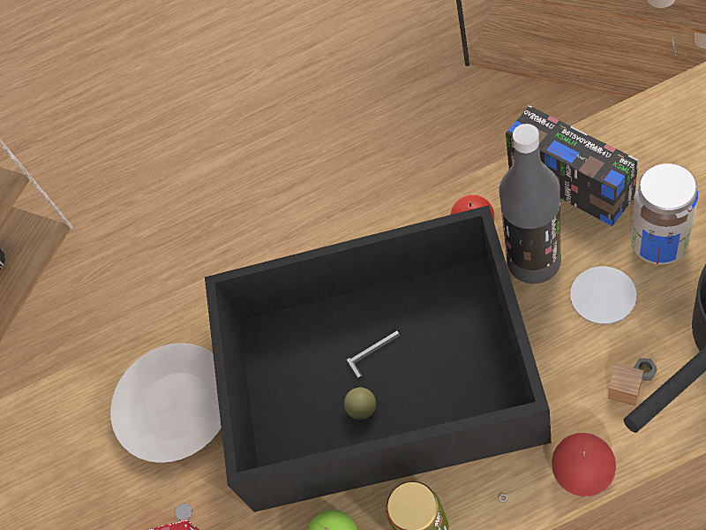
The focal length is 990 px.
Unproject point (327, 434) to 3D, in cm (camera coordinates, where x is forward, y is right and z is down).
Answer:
(134.4, -3.4, 22.9)

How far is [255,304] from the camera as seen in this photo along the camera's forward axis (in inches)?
56.11

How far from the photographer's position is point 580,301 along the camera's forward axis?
136.7 centimetres

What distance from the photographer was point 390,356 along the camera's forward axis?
4.535ft

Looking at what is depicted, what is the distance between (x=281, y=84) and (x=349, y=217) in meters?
0.462

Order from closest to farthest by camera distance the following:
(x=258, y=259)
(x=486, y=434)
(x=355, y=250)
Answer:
(x=486, y=434), (x=355, y=250), (x=258, y=259)

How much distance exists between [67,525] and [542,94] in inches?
60.52

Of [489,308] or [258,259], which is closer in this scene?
[489,308]

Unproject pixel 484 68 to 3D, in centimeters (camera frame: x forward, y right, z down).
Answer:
(246.0, 32.5, -48.7)

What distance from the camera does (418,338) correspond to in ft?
4.552

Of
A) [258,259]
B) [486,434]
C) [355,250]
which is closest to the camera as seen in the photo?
[486,434]

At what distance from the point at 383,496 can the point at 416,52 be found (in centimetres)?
150.0

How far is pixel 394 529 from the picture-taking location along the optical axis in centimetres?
117.9

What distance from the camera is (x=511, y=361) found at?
4.411ft

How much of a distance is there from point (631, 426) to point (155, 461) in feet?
2.062

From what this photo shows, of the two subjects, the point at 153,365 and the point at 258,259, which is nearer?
the point at 153,365

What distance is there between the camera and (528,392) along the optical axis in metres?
1.282

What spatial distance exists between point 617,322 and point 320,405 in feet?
1.375

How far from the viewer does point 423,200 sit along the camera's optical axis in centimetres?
150.1

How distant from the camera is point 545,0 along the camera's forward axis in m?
2.169

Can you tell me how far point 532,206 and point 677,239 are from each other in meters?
0.227

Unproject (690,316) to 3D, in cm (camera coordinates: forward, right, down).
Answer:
(133.1, 45.3, 6.9)

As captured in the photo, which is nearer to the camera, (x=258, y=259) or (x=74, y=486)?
(x=74, y=486)
